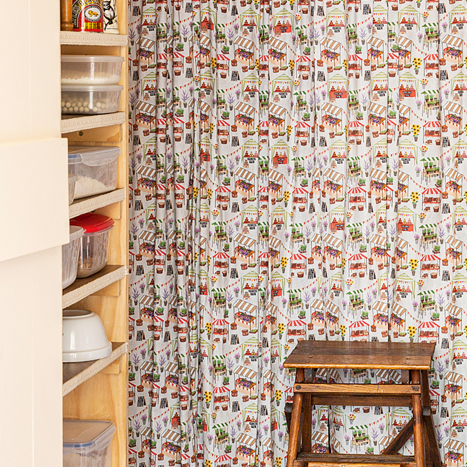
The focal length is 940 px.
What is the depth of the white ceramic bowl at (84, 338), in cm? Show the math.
Endpoints: (83, 309), (83, 361)
Real span ≈ 12.0 cm
Apparent span = 361 - 309 = 52 px
Distance = focal length * real span / apparent span = 940 * 12.0 / 52 = 216.9 cm
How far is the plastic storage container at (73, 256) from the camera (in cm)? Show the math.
Endpoints: (74, 225), (65, 288)
Real span ≈ 14.0 cm
Apparent span = sqrt((74 - 65)^2 + (288 - 225)^2) = 64 px
Distance = focal length * real span / apparent span = 940 * 14.0 / 64 = 205.6 cm
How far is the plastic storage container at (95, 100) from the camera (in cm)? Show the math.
Endpoints: (61, 100), (120, 100)
Real span ≈ 13.9 cm
Apparent span = 120 - 61 = 59 px
Distance = focal length * real span / apparent span = 940 * 13.9 / 59 = 221.5 cm
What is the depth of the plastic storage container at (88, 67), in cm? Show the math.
Endpoints: (61, 69), (121, 69)
Real span ≈ 14.1 cm
Apparent span = 121 - 61 = 60 px
Distance = focal length * real span / apparent span = 940 * 14.1 / 60 = 220.9 cm
